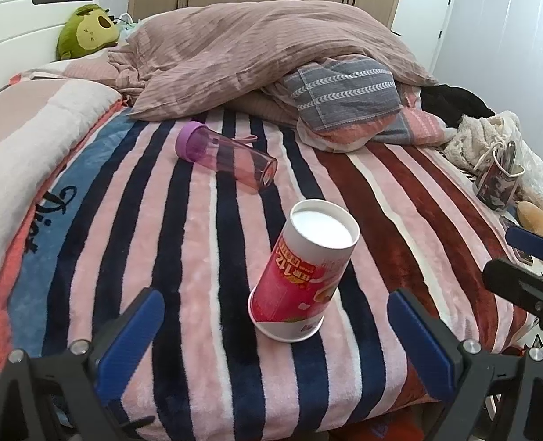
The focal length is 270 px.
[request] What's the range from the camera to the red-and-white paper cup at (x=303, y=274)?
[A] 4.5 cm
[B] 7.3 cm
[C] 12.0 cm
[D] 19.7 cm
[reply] [D]
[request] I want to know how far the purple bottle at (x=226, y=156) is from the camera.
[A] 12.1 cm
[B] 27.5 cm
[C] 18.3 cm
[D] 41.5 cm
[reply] [D]
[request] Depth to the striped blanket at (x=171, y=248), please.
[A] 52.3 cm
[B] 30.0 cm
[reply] [B]
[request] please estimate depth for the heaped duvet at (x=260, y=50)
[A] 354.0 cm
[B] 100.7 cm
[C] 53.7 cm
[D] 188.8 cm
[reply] [C]
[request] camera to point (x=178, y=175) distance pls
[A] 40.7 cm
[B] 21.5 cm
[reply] [A]
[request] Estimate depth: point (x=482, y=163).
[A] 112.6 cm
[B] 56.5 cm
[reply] [B]
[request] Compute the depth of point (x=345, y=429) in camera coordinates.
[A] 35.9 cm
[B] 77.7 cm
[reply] [A]
